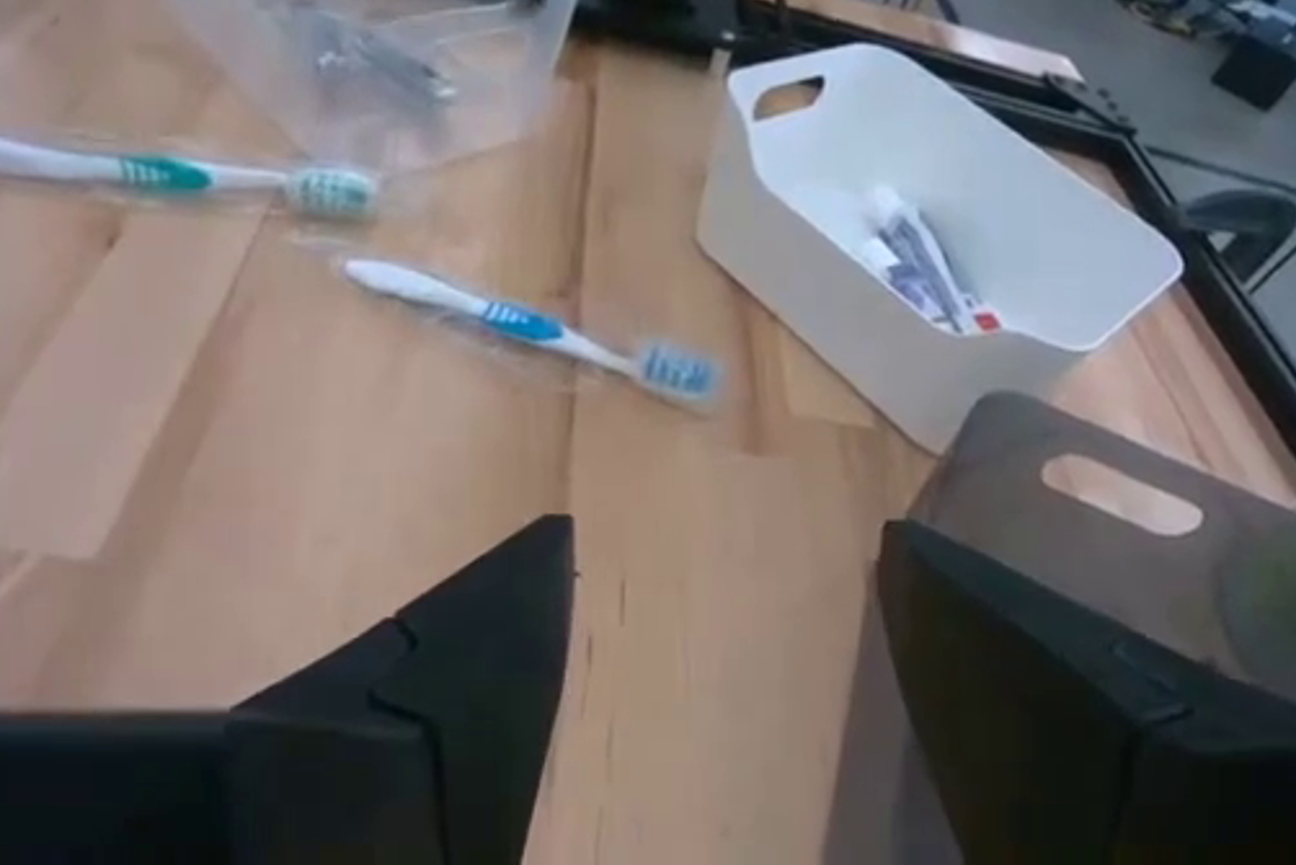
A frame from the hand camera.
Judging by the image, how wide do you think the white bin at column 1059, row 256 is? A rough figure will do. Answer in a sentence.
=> Width-wise, the white bin at column 1059, row 256 comes in at 19 centimeters.
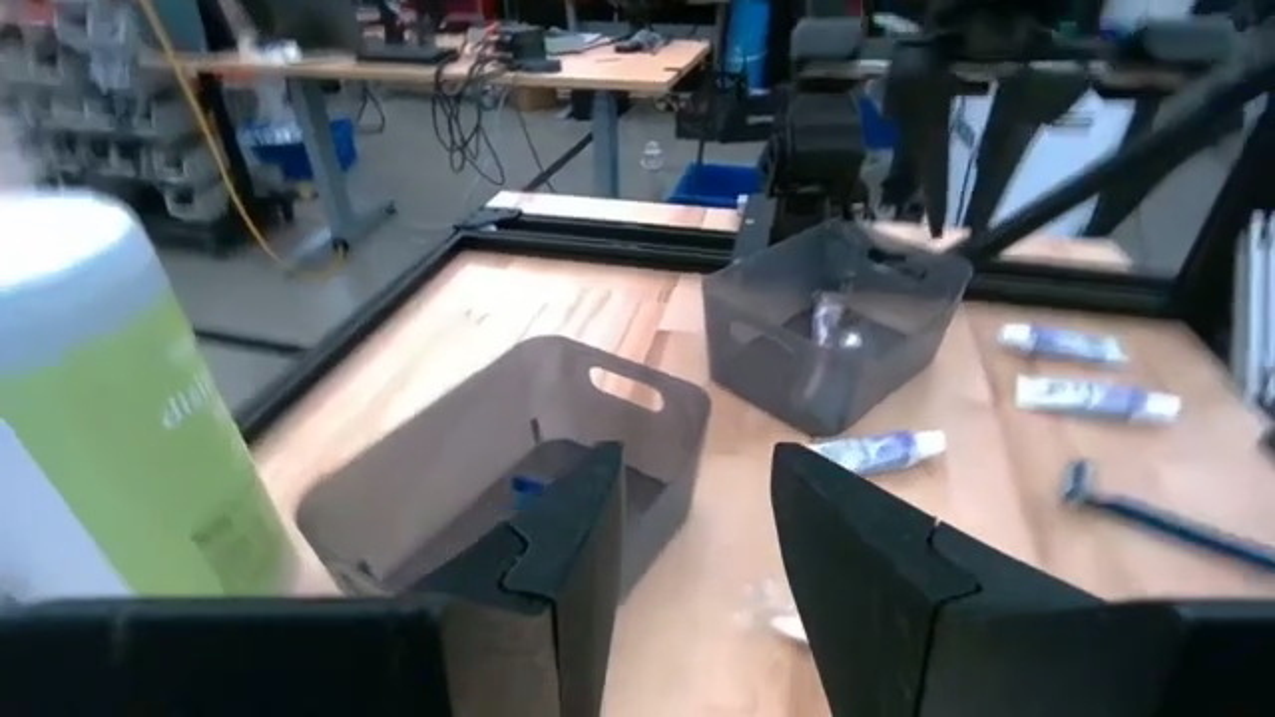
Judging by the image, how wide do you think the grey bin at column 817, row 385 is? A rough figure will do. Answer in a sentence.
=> Width-wise, the grey bin at column 817, row 385 comes in at 18 centimeters.
